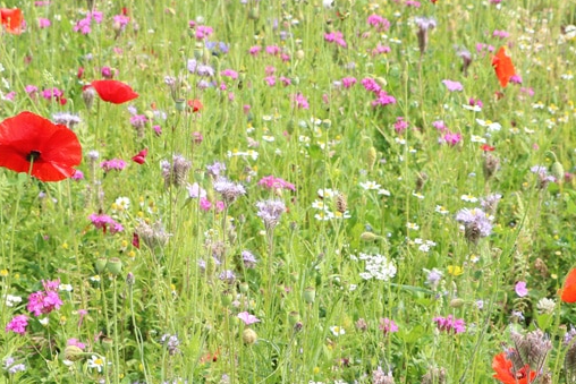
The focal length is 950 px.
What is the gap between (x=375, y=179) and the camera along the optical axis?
11.1 feet

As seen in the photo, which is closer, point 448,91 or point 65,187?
point 65,187

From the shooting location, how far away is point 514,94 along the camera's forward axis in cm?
403

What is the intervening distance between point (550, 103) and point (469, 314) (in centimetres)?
187

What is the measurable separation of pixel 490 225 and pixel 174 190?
757mm

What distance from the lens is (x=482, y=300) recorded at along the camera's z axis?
2.23 metres

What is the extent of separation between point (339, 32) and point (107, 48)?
1.04 m

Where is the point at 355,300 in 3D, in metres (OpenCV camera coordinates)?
(0.19, 0.31, 2.68)

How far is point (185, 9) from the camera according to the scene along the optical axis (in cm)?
427

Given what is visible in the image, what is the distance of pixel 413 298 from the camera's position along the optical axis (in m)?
2.82

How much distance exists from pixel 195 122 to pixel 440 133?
0.94 m

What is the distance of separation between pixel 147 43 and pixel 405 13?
4.70 ft

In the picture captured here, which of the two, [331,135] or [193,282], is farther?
[331,135]

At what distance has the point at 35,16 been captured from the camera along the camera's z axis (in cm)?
415

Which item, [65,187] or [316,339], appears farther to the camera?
[65,187]

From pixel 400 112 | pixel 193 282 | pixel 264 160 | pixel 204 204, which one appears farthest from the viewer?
pixel 400 112

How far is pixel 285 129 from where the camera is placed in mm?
3627

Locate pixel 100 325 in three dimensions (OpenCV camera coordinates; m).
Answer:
(-0.52, 0.37, 2.63)

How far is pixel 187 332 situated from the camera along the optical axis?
223 cm

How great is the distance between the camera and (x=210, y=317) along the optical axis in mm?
2220

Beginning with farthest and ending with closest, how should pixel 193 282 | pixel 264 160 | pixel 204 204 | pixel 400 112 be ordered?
pixel 400 112
pixel 264 160
pixel 204 204
pixel 193 282

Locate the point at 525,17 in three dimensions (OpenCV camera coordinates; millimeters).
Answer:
(1125, -825, 4562)

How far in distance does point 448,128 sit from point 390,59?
3.20 ft
